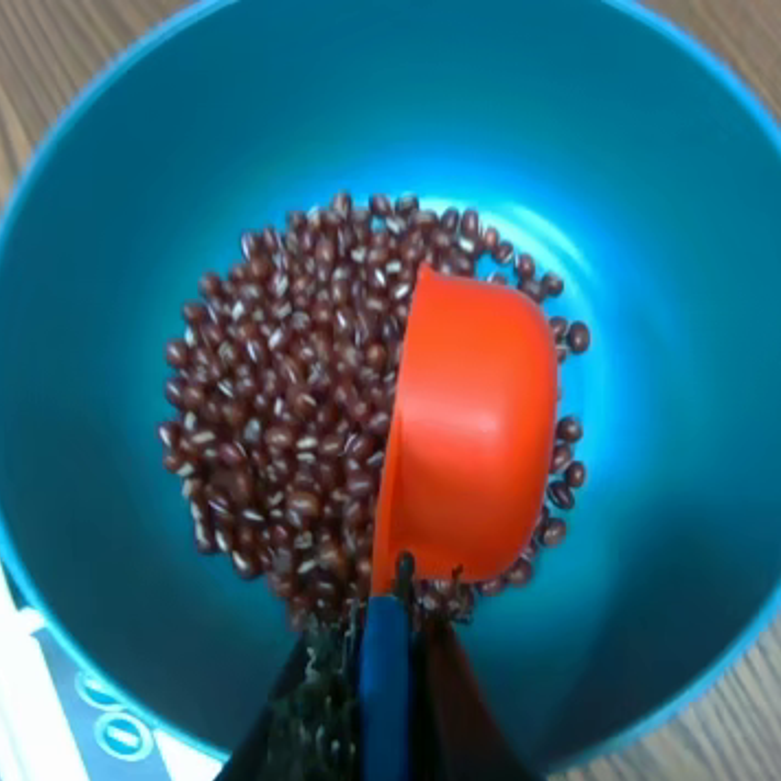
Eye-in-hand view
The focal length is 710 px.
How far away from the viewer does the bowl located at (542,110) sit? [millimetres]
177 millimetres

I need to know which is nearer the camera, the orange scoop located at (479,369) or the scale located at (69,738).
the orange scoop

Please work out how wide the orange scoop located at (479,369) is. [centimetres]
2.9 centimetres

